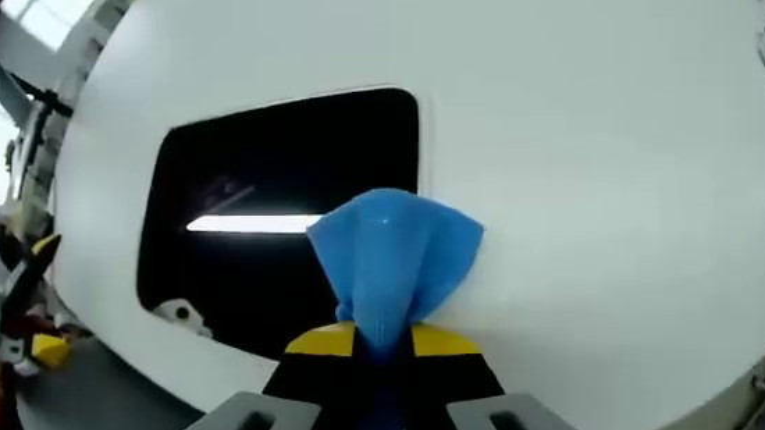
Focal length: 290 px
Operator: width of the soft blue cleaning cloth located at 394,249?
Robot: Approx. 5.5 cm
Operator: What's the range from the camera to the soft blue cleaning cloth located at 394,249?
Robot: Approx. 10.1 cm
